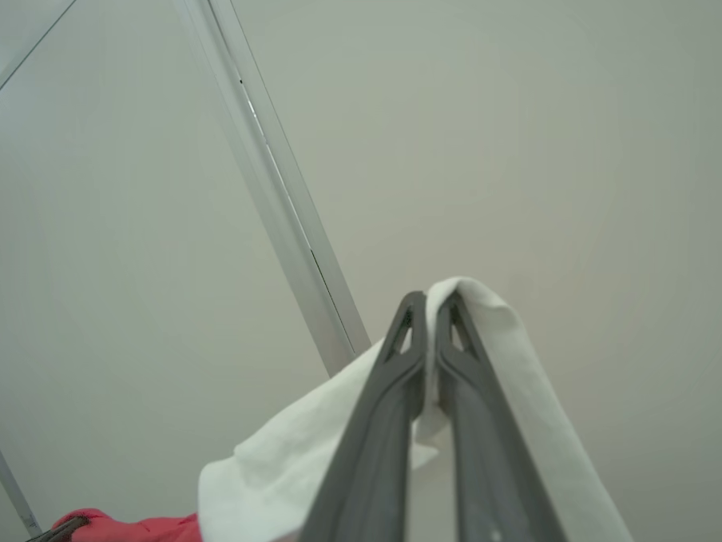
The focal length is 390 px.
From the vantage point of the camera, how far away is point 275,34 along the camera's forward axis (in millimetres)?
479

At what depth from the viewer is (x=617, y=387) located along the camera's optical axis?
1.183 ft

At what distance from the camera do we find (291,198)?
0.505 m

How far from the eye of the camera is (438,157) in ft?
1.350

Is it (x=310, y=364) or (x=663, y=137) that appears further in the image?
(x=310, y=364)

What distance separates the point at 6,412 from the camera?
92.0cm

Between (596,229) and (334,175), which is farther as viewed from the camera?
(334,175)

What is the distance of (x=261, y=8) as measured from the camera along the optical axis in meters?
0.482

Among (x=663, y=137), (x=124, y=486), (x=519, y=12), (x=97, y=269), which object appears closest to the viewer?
(x=663, y=137)

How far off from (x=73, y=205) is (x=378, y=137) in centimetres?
53.6

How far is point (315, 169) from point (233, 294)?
0.713 feet

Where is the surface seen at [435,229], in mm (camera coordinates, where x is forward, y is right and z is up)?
(426, 82, 45)

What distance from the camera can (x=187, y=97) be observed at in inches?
21.50

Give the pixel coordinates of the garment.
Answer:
(267, 480)

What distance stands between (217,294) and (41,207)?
1.263 feet

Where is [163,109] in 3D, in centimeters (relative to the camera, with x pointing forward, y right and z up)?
(56.6, -26.3, 21.7)

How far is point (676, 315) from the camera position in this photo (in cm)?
32.7

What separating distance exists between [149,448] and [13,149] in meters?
0.554
